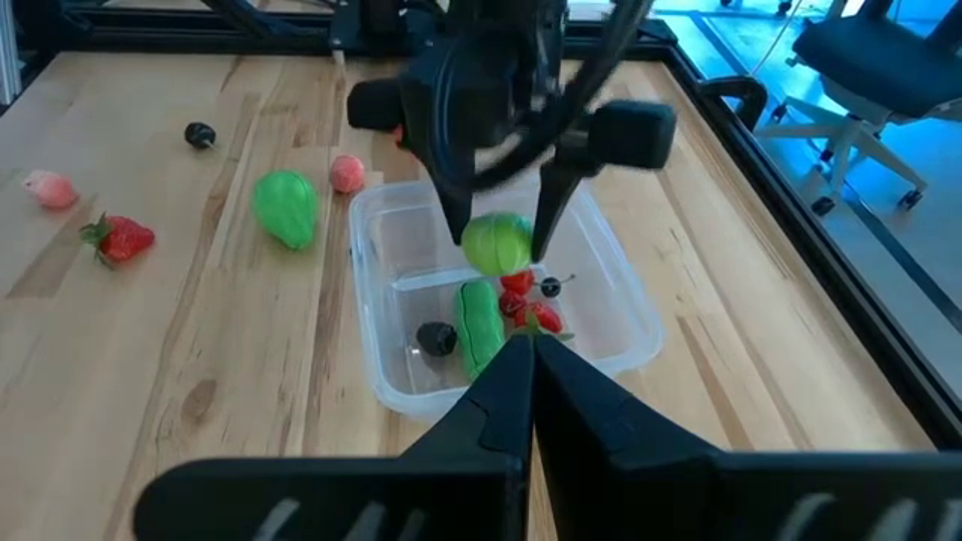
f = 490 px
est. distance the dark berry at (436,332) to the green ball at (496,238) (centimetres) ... 7.5
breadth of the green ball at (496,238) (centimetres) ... 4.6
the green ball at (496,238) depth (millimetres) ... 317
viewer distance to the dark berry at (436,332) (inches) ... 12.9
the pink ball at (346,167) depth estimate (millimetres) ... 421
